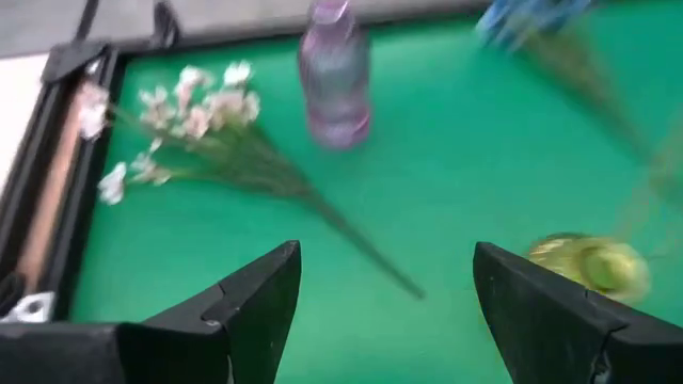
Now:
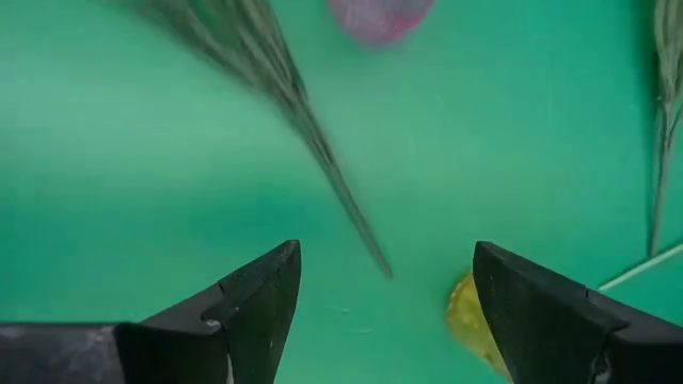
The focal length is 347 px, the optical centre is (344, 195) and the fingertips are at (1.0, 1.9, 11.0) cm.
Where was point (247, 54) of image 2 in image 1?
[269, 174]
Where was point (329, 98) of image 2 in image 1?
[332, 184]
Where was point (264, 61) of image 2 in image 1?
[281, 175]
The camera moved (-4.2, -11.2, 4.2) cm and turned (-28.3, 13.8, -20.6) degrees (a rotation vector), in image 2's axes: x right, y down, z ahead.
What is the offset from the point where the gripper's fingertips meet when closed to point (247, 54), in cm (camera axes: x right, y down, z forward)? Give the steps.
Same point in image 1: (269, 174)
Lens distortion: small
Without the rotation = (269, 174) rotated by (28.3, -13.8, 20.6) degrees = (202, -83)
Parallax in y = -83 - 54 = -137 px
Pixels from centre = -83 - 195 = -278 px
Depth = (focal length · move down - pixels from centre · move ahead) / parallax = (347 · (-11.2) - (-278) · 4.2) / (-137) = (-3886.4 - (-1167.6)) / (-137) = -2718.8 / (-137) = 19.8 cm
Right of the camera = (x - centre x) · depth / focal length = (247 - 344) · 19.8 / 347 = -5.5 cm
Down from the camera = (y - centre y) · depth / focal length = (54 - 195) · 19.8 / 347 = -8.0 cm
From the fingertips = (right, down, depth) - fingertips = (-5.5, -8.0, 19.8) - (1.0, 1.9, 11.0) = (-6.5, -9.9, 8.8) cm
Is that point where the fingertips would close? no
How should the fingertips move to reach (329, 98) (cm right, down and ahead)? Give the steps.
Same point in image 1: (332, 184)
Lens distortion: small
Without the rotation = (332, 184) rotated by (28.3, -13.8, 20.6) degrees = (278, -29)
Parallax in y = -29 - 98 = -127 px
Pixels from centre = -29 - 195 = -224 px
Depth = (focal length · move down - pixels from centre · move ahead) / parallax = (347 · (-11.2) - (-224) · 4.2) / (-127) = (-3886.4 - (-940.8)) / (-127) = -2945.6 / (-127) = 23.2 cm
Right of the camera = (x - centre x) · depth / focal length = (329 - 344) · 23.2 / 347 = -1.0 cm
Down from the camera = (y - centre y) · depth / focal length = (98 - 195) · 23.2 / 347 = -6.5 cm
From the fingertips = (right, down, depth) - fingertips = (-1.0, -6.5, 23.2) - (1.0, 1.9, 11.0) = (-2.0, -8.4, 12.2) cm
Is that point where the fingertips would close? no
